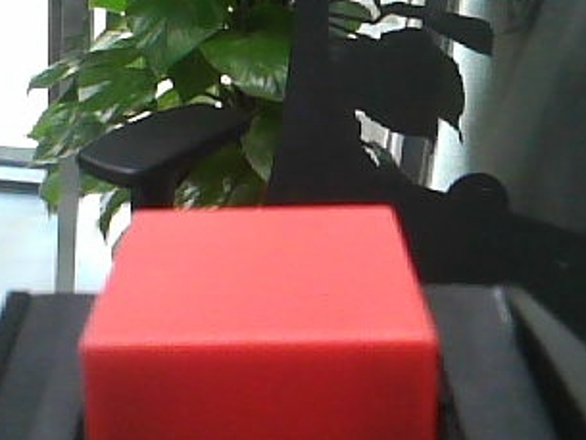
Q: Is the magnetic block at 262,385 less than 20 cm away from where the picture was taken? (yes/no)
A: Yes
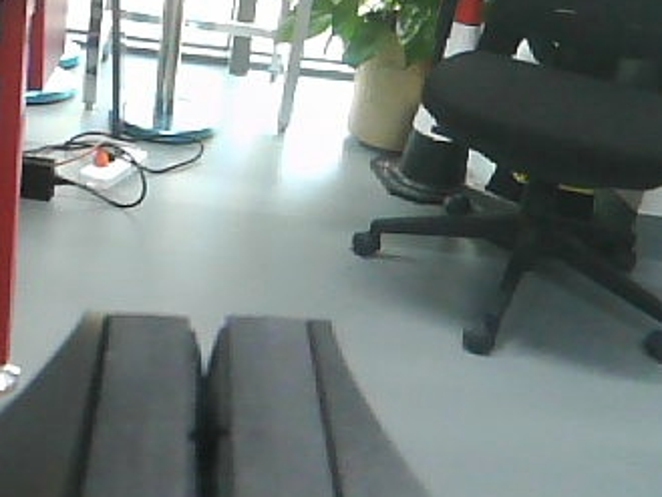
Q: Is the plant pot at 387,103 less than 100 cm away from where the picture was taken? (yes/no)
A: No
